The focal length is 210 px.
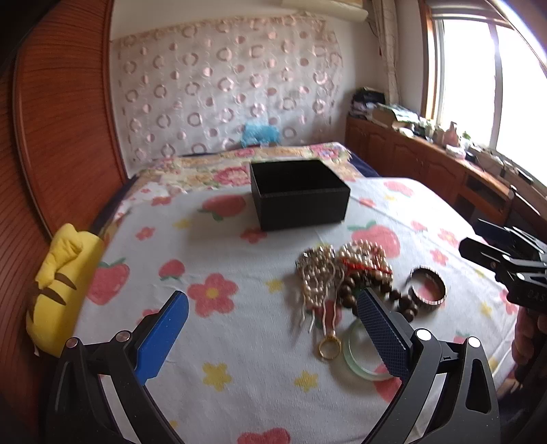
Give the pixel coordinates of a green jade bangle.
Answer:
(362,359)

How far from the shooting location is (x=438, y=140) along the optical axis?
1.21 meters

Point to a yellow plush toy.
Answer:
(65, 290)

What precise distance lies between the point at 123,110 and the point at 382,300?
2406mm

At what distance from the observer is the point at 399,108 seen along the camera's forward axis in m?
1.42

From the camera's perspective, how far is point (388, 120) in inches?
56.10

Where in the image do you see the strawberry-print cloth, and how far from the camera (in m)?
(212, 260), 0.248 m

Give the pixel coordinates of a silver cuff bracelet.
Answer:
[427, 285]

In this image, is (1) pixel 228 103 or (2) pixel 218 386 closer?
(2) pixel 218 386

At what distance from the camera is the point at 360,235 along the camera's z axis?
28.2cm

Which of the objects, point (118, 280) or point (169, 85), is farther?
point (169, 85)

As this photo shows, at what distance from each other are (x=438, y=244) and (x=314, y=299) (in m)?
0.24

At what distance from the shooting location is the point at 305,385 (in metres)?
0.14

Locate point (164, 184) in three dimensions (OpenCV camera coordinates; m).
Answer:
(-0.570, -0.249, 0.981)

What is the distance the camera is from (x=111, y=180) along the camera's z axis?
897 mm

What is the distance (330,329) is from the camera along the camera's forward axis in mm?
177

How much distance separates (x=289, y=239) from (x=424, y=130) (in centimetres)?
192.9

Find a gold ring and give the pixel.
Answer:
(330,348)

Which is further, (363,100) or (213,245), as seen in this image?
(363,100)

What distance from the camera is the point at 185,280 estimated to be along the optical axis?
0.732ft

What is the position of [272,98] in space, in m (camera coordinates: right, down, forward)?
(-0.008, -1.330, 1.792)

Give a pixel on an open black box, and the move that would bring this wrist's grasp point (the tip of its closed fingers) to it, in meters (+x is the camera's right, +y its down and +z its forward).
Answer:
(297, 195), offset (0.031, -0.081, 0.130)

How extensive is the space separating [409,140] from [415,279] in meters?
1.57
